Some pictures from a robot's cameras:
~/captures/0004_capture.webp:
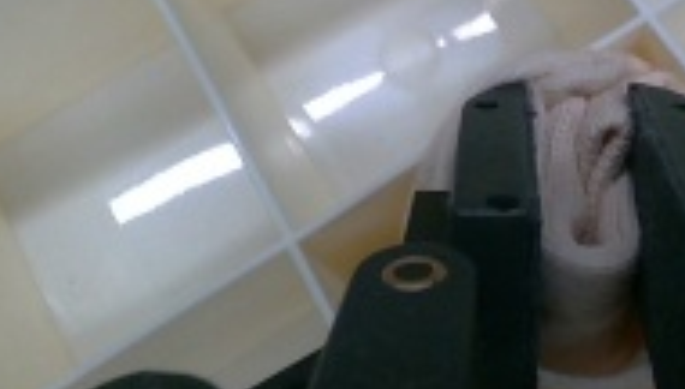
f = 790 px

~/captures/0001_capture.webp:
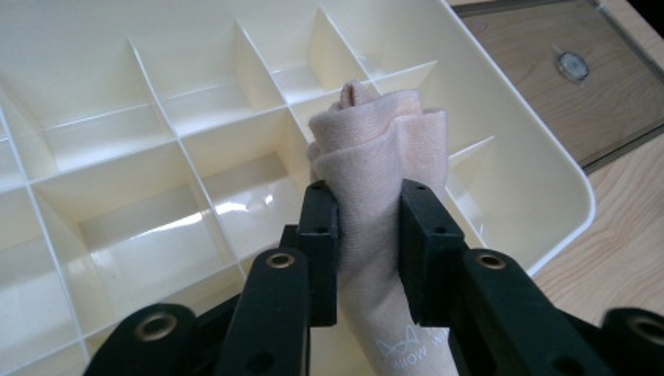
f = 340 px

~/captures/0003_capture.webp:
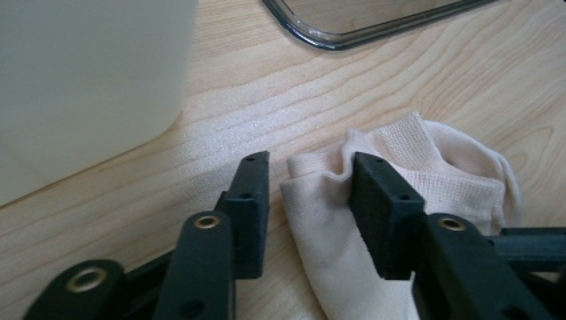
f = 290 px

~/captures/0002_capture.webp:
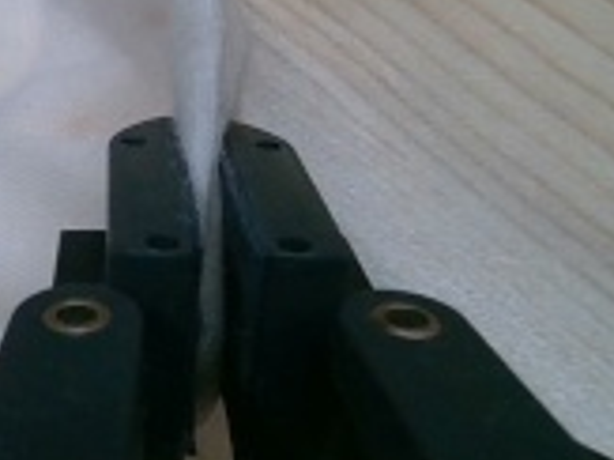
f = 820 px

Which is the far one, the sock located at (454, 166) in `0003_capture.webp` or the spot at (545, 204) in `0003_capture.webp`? The spot at (545, 204) in `0003_capture.webp`.
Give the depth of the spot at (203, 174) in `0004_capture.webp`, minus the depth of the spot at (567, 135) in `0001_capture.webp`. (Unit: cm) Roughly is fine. -15cm.
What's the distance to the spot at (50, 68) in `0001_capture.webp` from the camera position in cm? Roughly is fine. 16cm.
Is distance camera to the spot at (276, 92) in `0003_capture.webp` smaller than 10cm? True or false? False.
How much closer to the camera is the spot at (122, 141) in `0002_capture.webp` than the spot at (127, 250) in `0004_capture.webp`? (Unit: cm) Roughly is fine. 7cm.
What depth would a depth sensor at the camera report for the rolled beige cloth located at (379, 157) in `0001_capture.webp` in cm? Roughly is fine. 9cm.
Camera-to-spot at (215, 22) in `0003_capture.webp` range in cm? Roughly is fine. 15cm.
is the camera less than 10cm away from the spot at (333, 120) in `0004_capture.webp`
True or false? False.
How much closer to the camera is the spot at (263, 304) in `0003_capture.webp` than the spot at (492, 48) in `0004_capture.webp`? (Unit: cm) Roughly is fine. 5cm.
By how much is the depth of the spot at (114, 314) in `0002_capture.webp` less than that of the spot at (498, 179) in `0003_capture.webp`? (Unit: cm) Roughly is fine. 6cm.
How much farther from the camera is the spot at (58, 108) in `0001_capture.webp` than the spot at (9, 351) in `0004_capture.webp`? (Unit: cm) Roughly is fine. 3cm.
